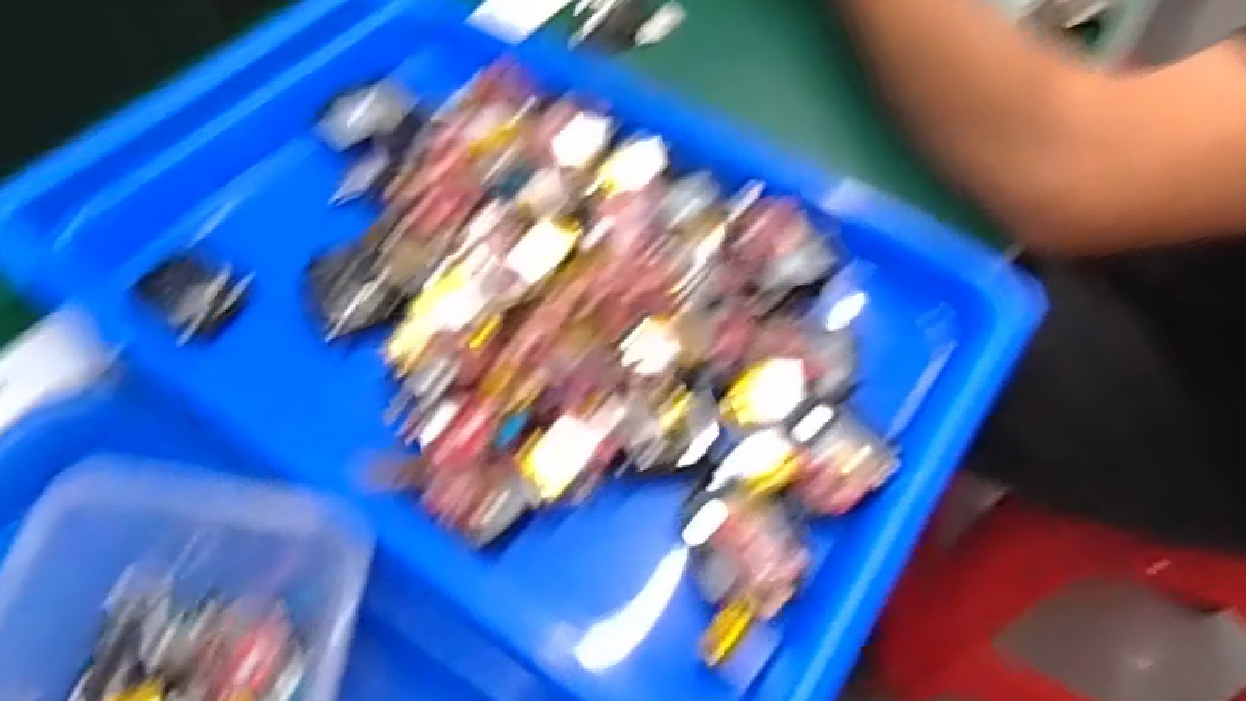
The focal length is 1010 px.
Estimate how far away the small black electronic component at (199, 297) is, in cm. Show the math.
Opposite edges: (164, 258), (230, 327)
Actual size ≈ 3.8 cm
Size in pixels = √((230 - 164)² + (327 - 258)²) = 95 px
Depth = focal length · actual size / size in pixels = 1010 · 3.8 / 95 = 40.4 cm
